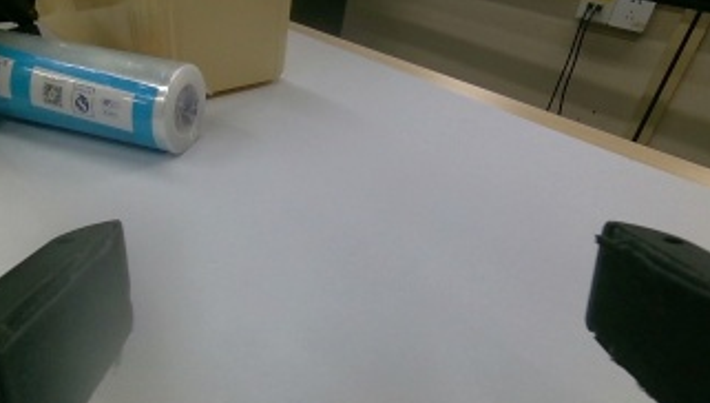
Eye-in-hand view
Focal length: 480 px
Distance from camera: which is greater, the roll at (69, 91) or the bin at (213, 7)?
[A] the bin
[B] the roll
A
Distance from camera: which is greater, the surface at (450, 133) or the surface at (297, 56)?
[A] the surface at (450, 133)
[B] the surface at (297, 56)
B
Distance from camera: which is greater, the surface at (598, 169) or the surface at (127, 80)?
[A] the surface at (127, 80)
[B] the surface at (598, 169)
B
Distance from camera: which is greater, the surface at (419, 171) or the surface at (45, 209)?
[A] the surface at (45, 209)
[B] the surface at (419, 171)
B
